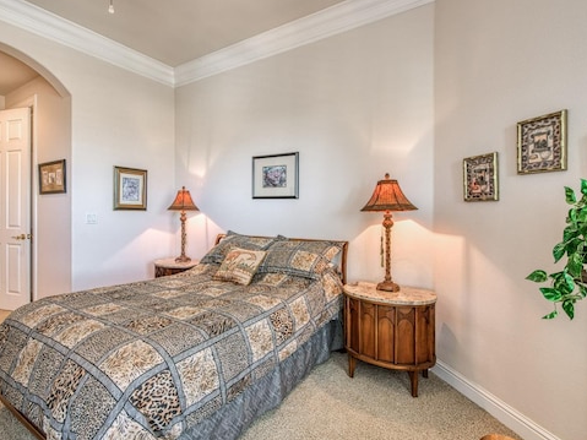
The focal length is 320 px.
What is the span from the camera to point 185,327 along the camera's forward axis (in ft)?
4.92

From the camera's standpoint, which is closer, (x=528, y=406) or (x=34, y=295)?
(x=528, y=406)

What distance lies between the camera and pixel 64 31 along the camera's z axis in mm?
2943

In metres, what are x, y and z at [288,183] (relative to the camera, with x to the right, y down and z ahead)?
(-0.06, -0.37, 3.24)

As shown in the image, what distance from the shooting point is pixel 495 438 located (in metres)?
0.83

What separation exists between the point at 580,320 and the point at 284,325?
144cm

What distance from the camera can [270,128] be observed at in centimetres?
336

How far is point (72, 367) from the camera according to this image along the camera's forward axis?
1244 mm

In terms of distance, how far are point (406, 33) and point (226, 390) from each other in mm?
2863

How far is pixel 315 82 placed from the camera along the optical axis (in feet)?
10.2

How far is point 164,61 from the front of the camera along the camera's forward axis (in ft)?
12.4

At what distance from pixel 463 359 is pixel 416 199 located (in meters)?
1.19

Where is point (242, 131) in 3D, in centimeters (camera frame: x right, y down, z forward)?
(-59, -98, 354)

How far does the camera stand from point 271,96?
11.0 ft

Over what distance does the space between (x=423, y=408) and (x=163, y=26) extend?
3.83 meters

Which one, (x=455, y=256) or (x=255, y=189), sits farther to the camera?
(x=255, y=189)

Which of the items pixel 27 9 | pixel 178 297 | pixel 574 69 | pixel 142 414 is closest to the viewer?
pixel 142 414

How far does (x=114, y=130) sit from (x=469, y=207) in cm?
351

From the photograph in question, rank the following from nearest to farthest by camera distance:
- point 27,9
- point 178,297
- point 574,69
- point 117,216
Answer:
point 574,69 < point 178,297 < point 27,9 < point 117,216

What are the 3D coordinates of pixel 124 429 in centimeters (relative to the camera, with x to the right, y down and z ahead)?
(-60, 74, 109)

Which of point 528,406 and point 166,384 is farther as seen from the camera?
point 528,406

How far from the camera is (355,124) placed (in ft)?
9.50

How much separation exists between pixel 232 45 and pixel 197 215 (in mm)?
1951
